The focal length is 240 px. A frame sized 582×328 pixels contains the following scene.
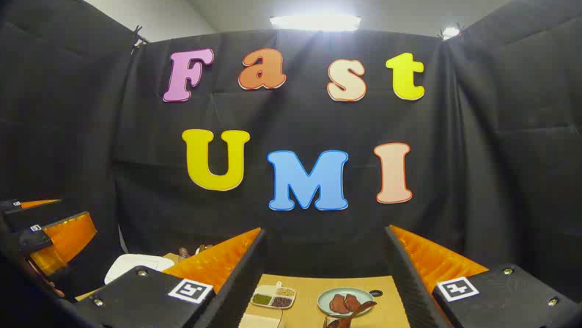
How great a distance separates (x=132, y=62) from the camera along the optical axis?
1.03m

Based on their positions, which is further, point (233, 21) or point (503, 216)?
point (233, 21)

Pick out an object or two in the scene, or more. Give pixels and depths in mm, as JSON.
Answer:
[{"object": "green plate", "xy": [326, 300], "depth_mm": 755}]

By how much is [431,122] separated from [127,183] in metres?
1.60

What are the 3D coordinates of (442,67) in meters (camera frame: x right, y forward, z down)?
(0.815, 0.984, -0.580)

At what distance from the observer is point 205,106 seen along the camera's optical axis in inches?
42.06

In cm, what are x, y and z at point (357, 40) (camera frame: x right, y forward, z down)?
(33.8, 105.7, -73.8)

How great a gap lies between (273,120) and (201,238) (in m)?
0.76

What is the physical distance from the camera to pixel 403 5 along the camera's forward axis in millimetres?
2038

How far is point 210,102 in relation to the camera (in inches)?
42.08

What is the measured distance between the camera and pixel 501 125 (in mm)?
650

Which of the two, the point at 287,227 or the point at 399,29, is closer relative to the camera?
the point at 287,227

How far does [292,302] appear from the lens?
754 mm

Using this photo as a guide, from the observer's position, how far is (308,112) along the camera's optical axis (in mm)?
1053

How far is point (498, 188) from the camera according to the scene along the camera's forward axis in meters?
0.68

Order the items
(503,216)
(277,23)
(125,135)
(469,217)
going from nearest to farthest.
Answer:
(503,216) → (469,217) → (125,135) → (277,23)

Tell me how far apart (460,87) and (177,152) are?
1470 millimetres

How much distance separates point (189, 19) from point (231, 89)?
90.68 inches
